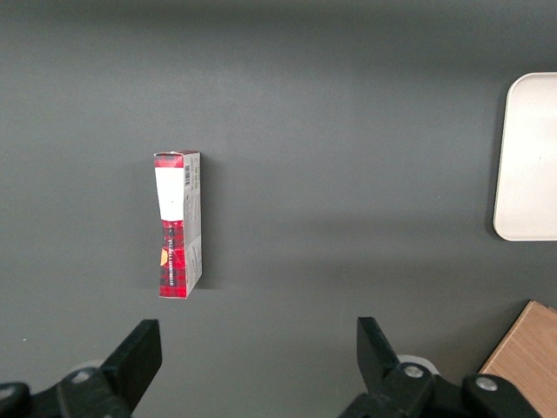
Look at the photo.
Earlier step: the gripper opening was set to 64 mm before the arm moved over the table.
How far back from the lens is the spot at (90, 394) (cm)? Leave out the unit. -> 8.8
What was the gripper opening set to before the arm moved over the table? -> 64 mm
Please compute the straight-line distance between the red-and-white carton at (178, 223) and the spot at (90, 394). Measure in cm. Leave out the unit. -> 37.1
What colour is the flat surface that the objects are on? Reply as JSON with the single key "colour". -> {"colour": "grey"}
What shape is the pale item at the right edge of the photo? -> A rectangle with rounded corners
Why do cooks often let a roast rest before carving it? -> Resting helps the meat keep more of its juices when it is cut.
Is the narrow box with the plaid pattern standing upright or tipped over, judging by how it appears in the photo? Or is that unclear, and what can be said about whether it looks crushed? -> Its pose is hard to judge from this view, but the box doesn't look crushed.
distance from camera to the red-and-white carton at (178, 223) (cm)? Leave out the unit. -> 44.6
